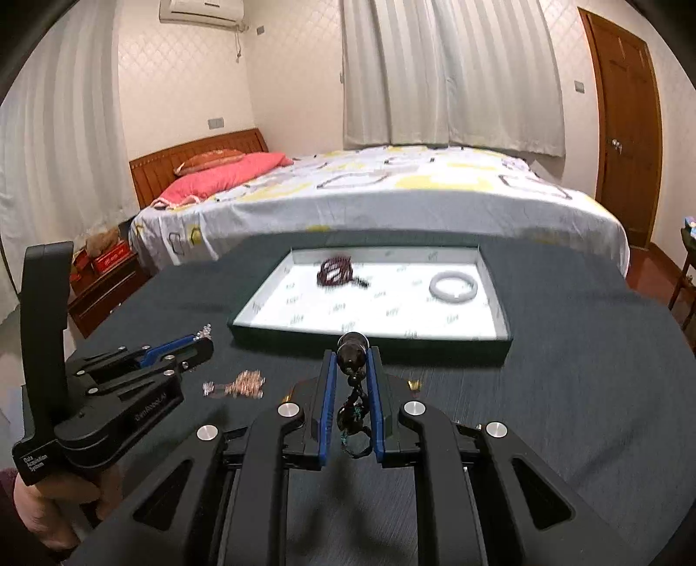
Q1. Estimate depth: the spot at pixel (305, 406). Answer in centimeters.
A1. 7.9 cm

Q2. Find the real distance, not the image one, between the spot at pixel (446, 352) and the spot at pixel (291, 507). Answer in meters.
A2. 0.202 m

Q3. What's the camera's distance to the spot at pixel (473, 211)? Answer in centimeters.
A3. 53.8 cm

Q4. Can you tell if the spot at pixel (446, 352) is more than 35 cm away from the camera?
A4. no

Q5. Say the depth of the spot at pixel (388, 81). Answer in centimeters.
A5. 142.9 cm

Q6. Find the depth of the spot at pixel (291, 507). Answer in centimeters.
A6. 15.5 cm

